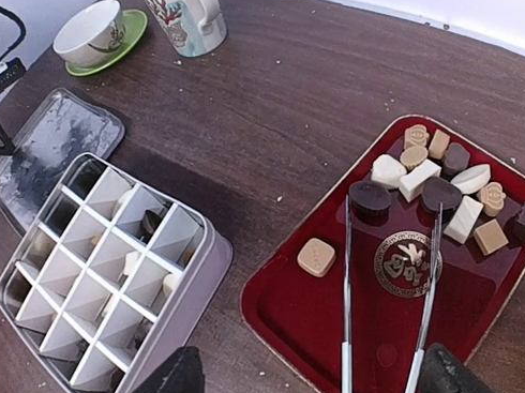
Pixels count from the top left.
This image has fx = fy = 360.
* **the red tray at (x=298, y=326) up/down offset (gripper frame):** 13 centimetres down.
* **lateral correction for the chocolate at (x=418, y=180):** Right.
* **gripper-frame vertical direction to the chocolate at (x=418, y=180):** Down.
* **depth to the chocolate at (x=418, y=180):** 29 centimetres.
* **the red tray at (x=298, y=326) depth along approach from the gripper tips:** 13 centimetres.
